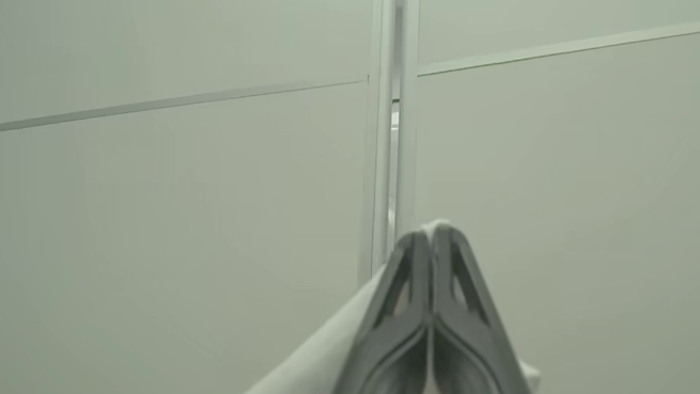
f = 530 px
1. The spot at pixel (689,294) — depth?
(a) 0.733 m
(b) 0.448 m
b
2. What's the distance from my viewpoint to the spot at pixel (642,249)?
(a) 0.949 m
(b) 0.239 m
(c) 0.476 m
c
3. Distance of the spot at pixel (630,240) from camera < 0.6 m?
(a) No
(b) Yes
b
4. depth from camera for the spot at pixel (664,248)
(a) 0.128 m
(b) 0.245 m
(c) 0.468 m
c
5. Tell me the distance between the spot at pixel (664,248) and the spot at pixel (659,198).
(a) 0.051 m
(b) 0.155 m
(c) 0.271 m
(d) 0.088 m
a
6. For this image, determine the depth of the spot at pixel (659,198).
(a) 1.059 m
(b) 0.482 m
b
